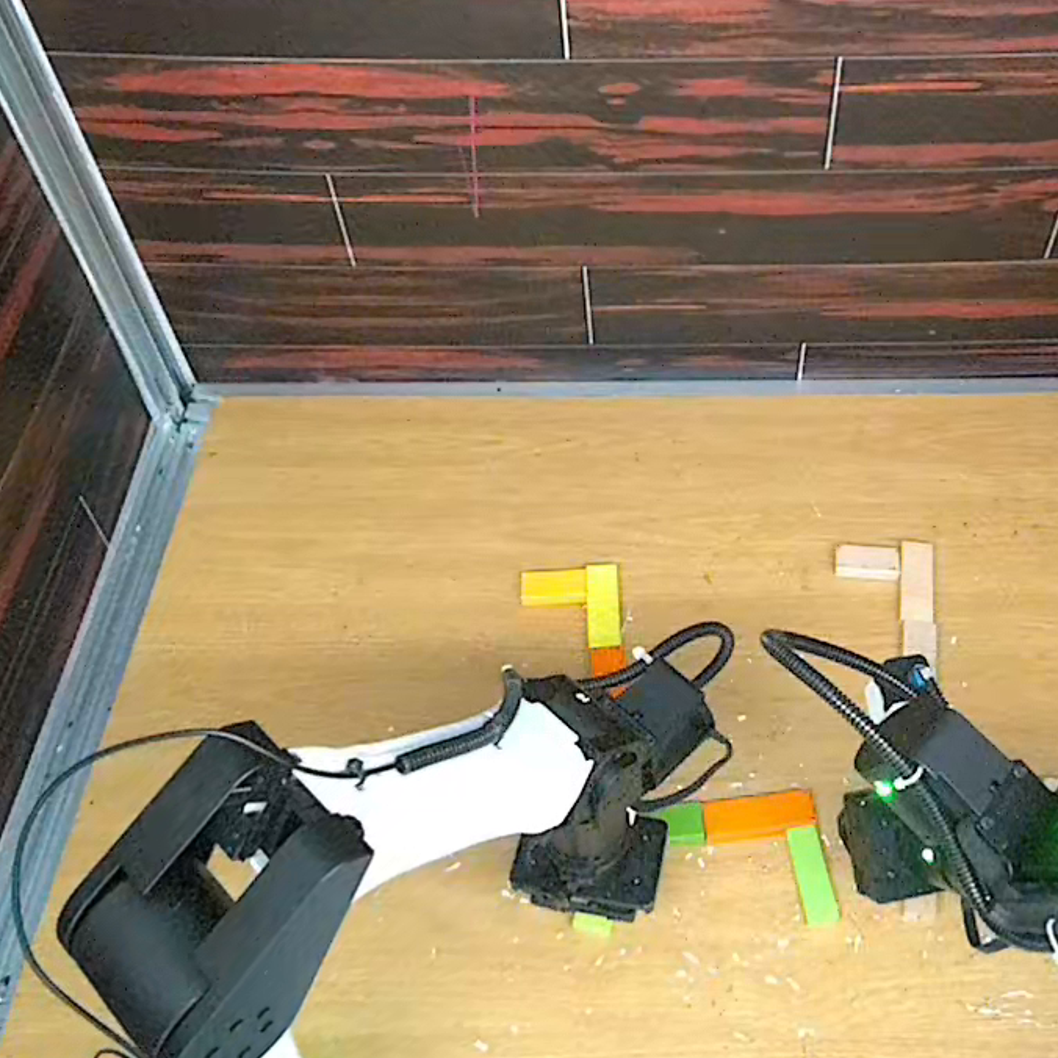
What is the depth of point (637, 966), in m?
0.854
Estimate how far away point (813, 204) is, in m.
1.057
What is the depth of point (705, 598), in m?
1.055
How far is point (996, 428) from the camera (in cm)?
118.1
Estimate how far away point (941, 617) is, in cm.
103.7
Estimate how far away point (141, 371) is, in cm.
120.0
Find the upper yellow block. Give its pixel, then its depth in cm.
(601, 631), 101.8 cm
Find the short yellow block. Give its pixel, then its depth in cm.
(540, 590), 104.0 cm
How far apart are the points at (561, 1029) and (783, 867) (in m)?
0.202
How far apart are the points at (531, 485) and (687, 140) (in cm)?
36.8
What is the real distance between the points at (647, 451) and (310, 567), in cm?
34.6
